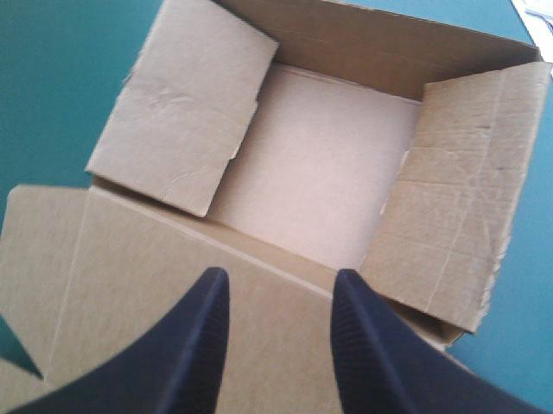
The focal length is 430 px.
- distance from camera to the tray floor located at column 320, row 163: 15.3 inches.
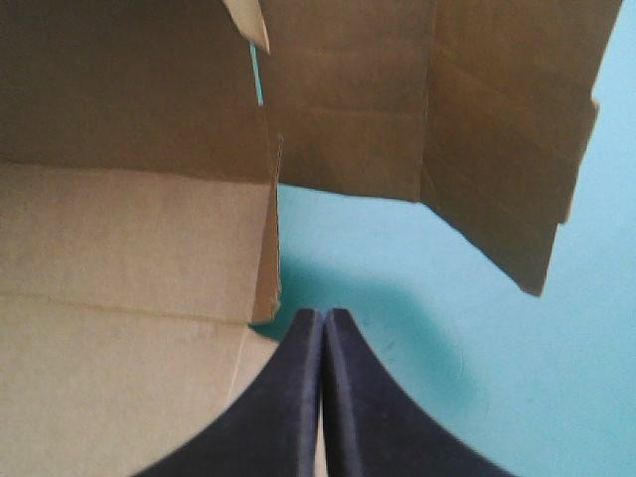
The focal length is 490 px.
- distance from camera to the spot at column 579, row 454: 10.9 inches.
